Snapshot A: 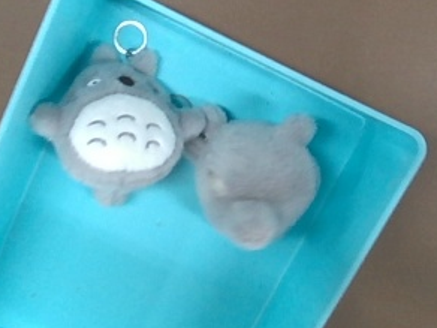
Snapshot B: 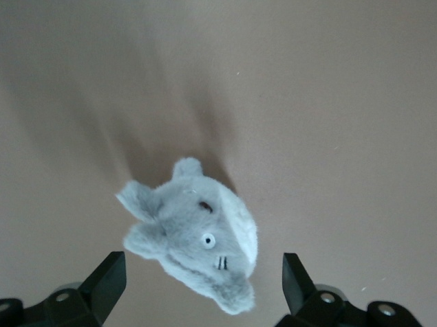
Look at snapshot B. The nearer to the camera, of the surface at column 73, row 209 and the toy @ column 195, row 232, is the toy @ column 195, row 232.
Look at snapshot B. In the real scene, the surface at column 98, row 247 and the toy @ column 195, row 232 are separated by 12 centimeters, point to point.
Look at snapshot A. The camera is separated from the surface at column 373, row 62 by 44 centimeters.
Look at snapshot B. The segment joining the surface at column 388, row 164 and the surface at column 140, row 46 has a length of 24 centimeters.
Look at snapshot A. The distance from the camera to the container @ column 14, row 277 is 49 centimeters.
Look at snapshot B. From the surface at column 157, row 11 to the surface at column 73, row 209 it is 17 centimeters.
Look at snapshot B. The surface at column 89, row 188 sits 22 centimeters from the camera.
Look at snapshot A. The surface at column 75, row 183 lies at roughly 47 centimeters from the camera.
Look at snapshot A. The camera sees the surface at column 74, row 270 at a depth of 49 centimeters.
